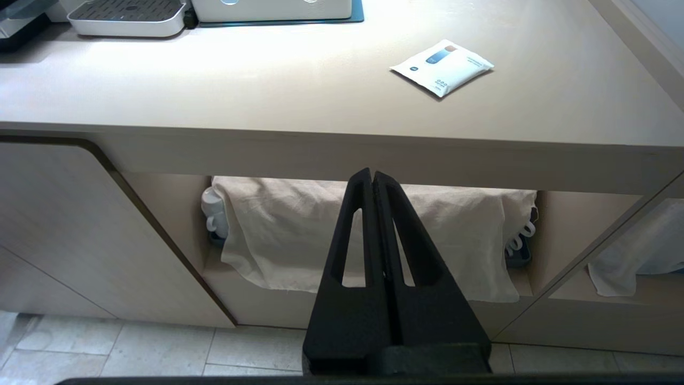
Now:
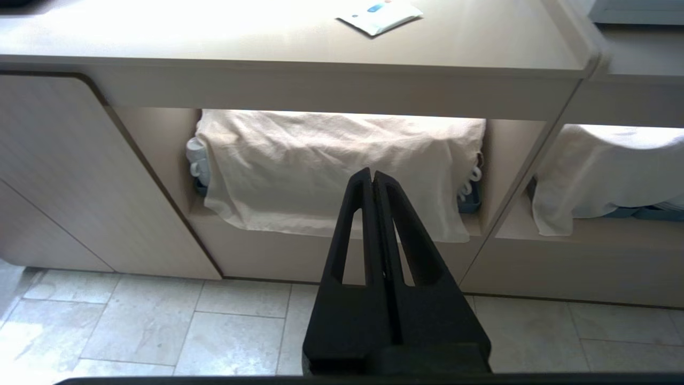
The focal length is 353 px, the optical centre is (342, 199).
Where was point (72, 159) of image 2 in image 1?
[73, 222]
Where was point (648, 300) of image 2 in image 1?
out of view
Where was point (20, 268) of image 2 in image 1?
[13, 314]
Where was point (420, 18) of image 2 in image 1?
[491, 71]
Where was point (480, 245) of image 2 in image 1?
[529, 304]
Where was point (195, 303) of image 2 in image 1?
[206, 354]
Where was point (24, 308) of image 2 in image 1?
[18, 361]
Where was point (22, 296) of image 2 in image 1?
[15, 346]
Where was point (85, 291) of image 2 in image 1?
[85, 341]
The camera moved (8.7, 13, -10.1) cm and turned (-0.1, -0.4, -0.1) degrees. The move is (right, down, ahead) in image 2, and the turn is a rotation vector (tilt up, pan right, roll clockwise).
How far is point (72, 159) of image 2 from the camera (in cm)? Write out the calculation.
Match in image 1: (73, 222)
Lens distortion: small
With the camera's turn undone = (73, 222) rotated by (0.1, 0.4, 0.1) degrees = (77, 221)
Shift in y = 221 - 159 = 62 px
Pixels from centre = 221 - 199 = 22 px
Depth = (focal length * move down - pixels from centre * move ahead) / shift = (353 * 13 - 22 * (-10.1)) / 62 = (4589 - (-222.2)) / 62 = 4811.2 / 62 = 77.6 cm
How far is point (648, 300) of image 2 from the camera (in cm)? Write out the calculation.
Match in image 1: out of view, so can't triangulate
Depth by eye ~ 114.5 cm
